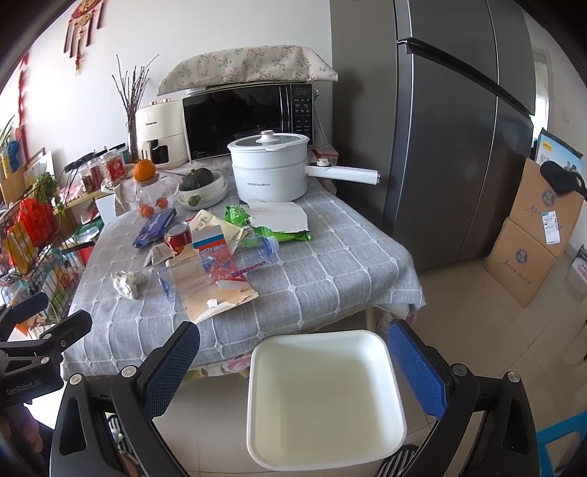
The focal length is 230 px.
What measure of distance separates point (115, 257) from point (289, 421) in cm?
59.0

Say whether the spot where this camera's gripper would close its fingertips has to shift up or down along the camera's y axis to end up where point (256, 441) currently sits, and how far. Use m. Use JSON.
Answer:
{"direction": "down", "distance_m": 0.212}

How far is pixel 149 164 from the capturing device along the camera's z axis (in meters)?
0.545

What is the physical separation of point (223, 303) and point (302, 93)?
689 mm

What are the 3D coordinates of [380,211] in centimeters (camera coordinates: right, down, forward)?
(27.9, -15.1, 69.0)

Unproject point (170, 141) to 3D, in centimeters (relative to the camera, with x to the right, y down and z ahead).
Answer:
(-47.3, -43.8, 68.0)

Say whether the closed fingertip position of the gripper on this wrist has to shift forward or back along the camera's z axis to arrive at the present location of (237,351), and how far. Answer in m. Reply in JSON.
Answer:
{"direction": "forward", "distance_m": 0.204}

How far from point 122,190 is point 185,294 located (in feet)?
2.181

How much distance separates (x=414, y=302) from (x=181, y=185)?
710 millimetres

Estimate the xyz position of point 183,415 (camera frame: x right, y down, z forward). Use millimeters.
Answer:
(-297, 420, 437)

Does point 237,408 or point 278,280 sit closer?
point 278,280

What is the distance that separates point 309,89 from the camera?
0.604 m

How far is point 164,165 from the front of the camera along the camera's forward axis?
725 millimetres

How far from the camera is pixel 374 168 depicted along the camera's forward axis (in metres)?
0.670

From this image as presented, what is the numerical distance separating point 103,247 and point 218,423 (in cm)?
58.1

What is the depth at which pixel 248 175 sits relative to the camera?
0.560 metres

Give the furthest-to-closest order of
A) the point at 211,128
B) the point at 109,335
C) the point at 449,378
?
1. the point at 211,128
2. the point at 109,335
3. the point at 449,378

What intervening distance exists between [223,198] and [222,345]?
0.493 meters

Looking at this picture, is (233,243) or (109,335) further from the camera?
(233,243)

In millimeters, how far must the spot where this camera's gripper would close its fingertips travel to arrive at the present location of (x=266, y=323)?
222

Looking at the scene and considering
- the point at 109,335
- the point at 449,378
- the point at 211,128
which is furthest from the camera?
the point at 211,128

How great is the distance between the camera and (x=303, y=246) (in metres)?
0.473

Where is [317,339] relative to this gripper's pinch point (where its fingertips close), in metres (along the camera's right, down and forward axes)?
(0.036, 0.101, 0.231)

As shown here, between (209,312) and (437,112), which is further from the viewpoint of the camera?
(437,112)

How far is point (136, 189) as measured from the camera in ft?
2.241

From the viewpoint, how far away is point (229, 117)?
621 millimetres

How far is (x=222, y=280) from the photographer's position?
0.372 metres
